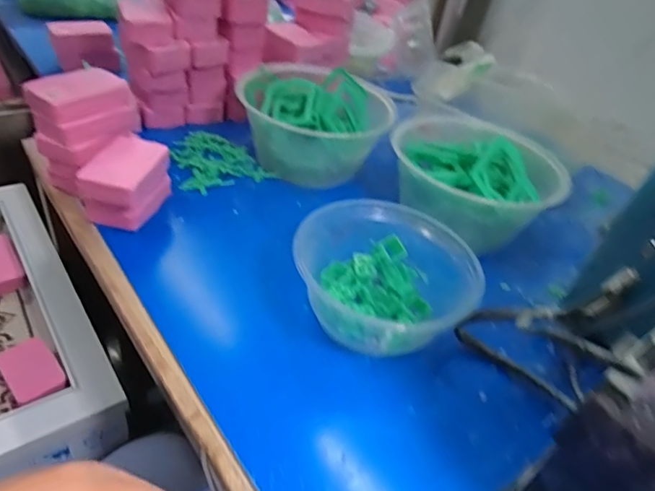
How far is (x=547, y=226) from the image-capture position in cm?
51.6

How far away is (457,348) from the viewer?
36.4cm

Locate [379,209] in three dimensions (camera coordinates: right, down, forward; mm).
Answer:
(43, -30, 398)

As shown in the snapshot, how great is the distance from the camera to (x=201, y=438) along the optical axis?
289mm

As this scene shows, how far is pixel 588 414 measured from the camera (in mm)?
218

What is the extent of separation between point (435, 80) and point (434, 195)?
12.23 inches

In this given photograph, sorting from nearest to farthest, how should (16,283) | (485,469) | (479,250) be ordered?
(485,469) < (479,250) < (16,283)

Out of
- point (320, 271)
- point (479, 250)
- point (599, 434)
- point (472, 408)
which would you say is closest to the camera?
point (599, 434)

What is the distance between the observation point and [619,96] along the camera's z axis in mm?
718

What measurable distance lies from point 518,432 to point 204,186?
344mm

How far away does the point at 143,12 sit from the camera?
48.7 cm

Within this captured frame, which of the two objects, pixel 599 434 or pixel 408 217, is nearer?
pixel 599 434

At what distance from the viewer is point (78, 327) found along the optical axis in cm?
73.4

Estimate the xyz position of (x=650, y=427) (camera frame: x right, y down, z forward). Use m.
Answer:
(0.105, 0.059, 0.159)

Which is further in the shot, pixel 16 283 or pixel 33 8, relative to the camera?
pixel 33 8

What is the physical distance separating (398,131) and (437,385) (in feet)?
0.877

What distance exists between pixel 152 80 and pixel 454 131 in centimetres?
32.1

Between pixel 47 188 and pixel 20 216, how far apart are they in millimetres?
272

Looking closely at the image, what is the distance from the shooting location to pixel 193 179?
1.583 ft

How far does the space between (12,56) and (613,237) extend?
0.965 metres

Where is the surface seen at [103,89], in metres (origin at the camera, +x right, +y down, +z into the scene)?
(-0.189, -0.131, 0.411)

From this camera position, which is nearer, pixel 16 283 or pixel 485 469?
pixel 485 469

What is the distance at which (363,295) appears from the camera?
14.64 inches
